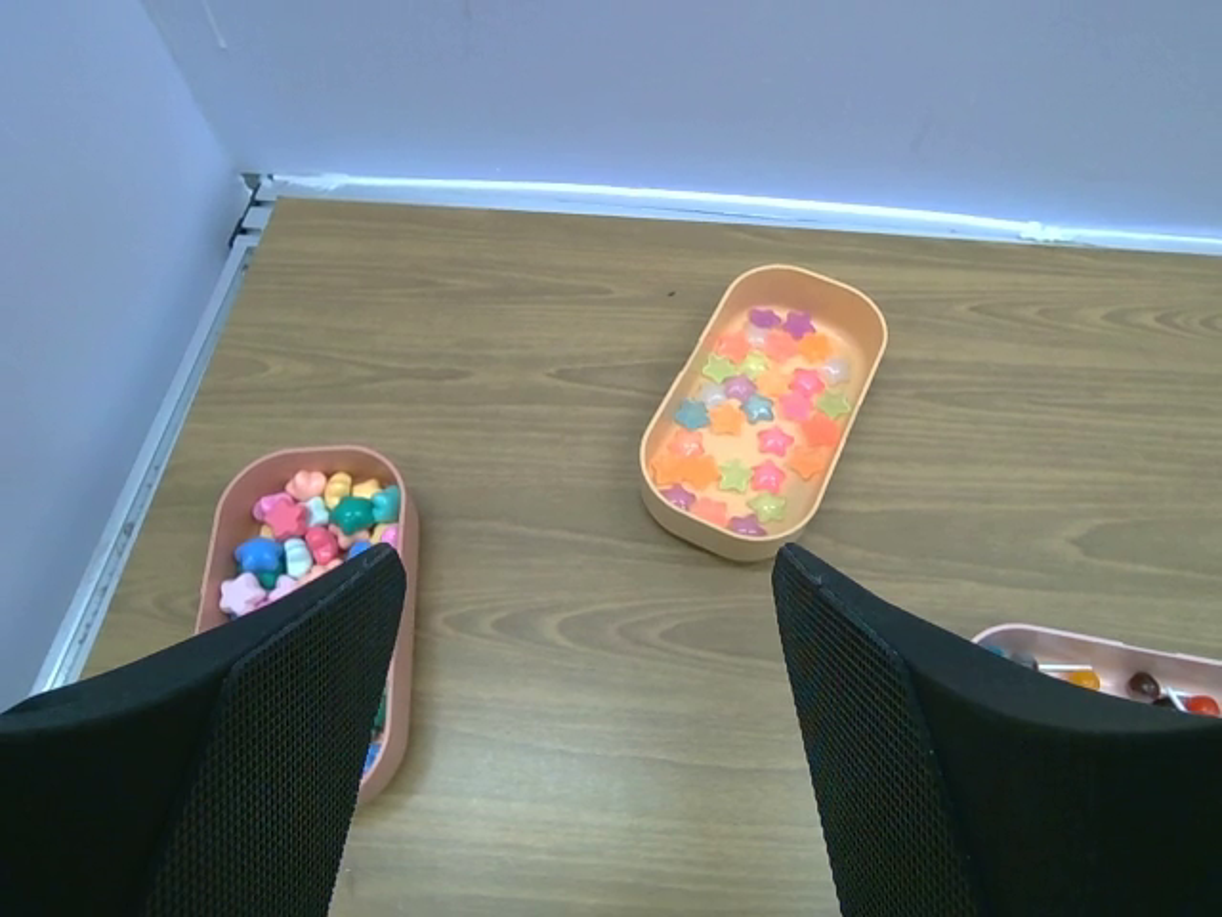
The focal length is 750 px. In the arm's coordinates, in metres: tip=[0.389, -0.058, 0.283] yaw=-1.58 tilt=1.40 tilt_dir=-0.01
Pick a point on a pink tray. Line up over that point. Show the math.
Pink tray: pixel (264, 476)
Spot straight below the gripper: (601, 764)
Offset right in the image ≈ -0.190 m
Offset up in the image ≈ 0.146 m
Image right, in the arm's axes = (cos(yaw), sin(yaw)) = (cos(-1.58), sin(-1.58)) = (-0.009, -1.000)
Image up, in the arm's axes = (-sin(yaw), cos(yaw)) = (1.000, -0.009)
Move = offset right * image right + offset up * image up = -0.190 * (-0.009, -1.000) + 0.146 * (1.000, -0.009) = (0.148, 0.189) m
Goal = tip + move = (0.389, -0.058) + (0.148, 0.189) = (0.537, 0.131) m
Distance to move = sqrt(0.148^2 + 0.189^2) = 0.240 m
Lined up before the move (within 0.02 m)? 0.240 >= 0.02, so no
